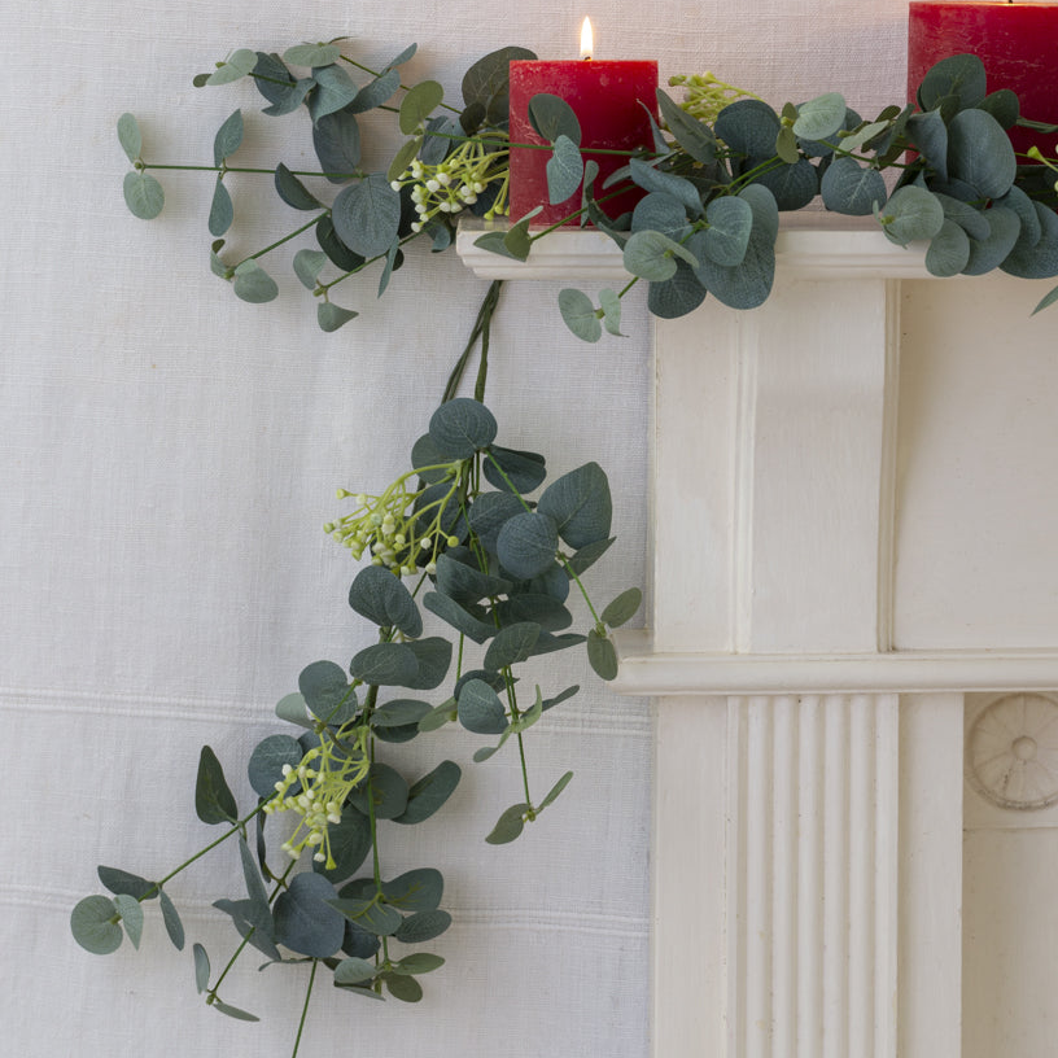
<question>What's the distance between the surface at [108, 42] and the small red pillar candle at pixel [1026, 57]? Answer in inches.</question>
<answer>Approximately 18.6 in.</answer>
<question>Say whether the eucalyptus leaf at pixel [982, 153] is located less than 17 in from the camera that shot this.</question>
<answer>No.</answer>
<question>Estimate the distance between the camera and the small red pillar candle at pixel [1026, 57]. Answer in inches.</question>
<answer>Approximately 33.8 in.</answer>
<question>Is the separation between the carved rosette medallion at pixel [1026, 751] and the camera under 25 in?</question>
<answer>No.</answer>
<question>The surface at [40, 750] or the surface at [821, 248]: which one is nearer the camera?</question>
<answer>The surface at [821, 248].</answer>
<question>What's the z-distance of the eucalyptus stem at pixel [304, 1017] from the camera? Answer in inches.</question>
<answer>Approximately 38.3 in.</answer>
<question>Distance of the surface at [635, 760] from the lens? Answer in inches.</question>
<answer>Approximately 39.4 in.</answer>
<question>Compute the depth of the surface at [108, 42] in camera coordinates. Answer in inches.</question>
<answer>Approximately 37.8 in.</answer>
